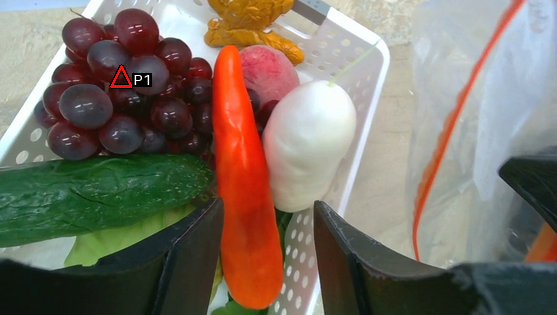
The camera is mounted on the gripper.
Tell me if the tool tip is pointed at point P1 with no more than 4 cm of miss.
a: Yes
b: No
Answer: b
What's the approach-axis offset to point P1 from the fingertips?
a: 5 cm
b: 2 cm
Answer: a
